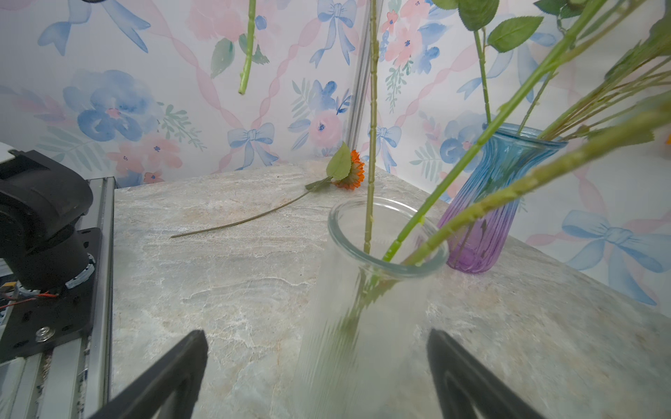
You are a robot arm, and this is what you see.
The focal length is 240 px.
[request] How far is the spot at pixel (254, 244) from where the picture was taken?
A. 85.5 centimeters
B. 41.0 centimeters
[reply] B. 41.0 centimeters
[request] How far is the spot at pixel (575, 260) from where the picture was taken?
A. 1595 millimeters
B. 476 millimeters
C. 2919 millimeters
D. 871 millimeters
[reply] B. 476 millimeters
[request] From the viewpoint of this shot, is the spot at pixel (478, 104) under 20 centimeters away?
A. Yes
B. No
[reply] B. No
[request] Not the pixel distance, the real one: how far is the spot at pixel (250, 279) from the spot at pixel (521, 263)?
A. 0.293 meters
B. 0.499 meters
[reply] B. 0.499 meters
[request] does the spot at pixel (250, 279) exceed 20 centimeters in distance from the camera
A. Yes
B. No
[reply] A. Yes
